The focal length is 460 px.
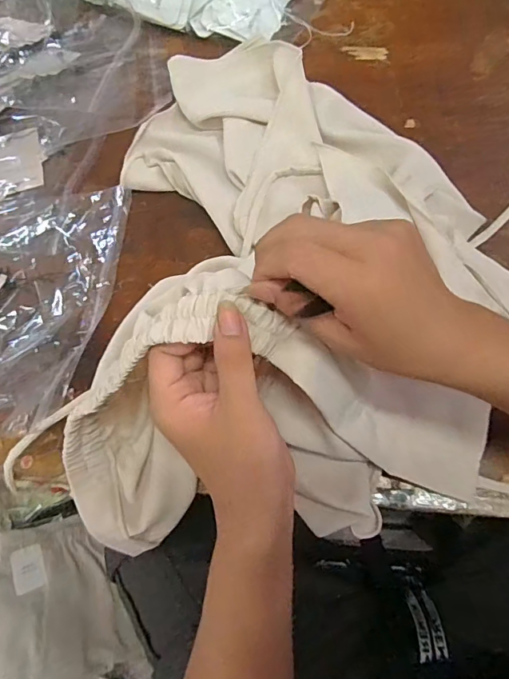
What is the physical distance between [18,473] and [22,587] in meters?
0.580

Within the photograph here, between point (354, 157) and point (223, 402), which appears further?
point (354, 157)

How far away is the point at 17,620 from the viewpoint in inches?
31.99

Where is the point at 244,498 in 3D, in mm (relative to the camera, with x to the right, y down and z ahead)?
(-5, 84, 259)

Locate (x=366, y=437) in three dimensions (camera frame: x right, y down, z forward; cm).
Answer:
(8.0, 6.8, 33.6)

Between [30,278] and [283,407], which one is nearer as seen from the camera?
[283,407]

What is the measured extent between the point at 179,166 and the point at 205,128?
2.30 inches

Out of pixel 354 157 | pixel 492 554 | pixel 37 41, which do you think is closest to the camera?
pixel 354 157

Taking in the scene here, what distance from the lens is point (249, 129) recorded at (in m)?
0.463

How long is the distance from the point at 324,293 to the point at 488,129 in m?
0.378

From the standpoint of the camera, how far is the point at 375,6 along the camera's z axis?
51.9 centimetres

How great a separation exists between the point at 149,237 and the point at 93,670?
2.492 feet

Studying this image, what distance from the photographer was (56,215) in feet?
1.495

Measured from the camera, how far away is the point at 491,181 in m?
0.434

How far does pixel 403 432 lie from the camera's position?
353 millimetres

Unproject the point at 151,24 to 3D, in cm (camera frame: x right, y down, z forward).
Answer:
(-12.9, -39.7, 53.5)

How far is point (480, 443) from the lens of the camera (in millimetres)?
353

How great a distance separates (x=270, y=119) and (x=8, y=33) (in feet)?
1.146

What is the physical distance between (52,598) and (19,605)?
0.163ft

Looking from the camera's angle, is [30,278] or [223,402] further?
[30,278]

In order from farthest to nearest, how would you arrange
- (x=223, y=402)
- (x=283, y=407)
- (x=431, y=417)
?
1. (x=431, y=417)
2. (x=283, y=407)
3. (x=223, y=402)

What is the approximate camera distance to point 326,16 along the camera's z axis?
526 millimetres

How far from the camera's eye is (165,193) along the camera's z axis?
0.452 meters
